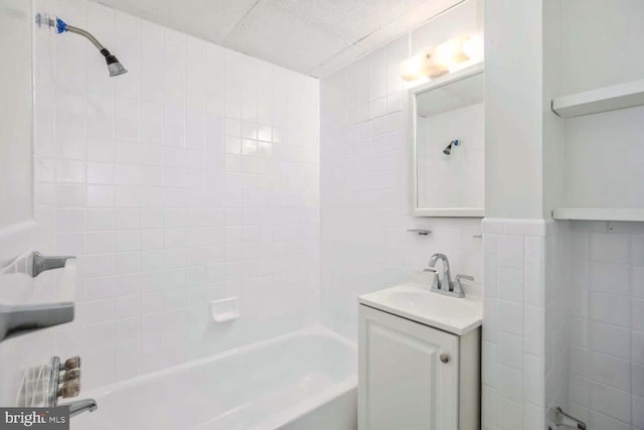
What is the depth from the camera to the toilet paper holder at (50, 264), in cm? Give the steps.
Edges: (31, 255), (75, 257)
True span across the line of sight ≈ 8.3 cm
Span in the image = sqrt((75 - 31)^2 + (257 - 255)^2) = 44 px
Focal length ≈ 290 px
Depth = focal length * true span / span in the image = 290 * 8.3 / 44 = 54.7 cm
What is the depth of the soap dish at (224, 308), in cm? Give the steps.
Edges: (210, 310), (239, 310)
True span across the line of sight ≈ 19.9 cm
Span in the image = 239 - 210 = 29 px
Depth = focal length * true span / span in the image = 290 * 19.9 / 29 = 199.0 cm
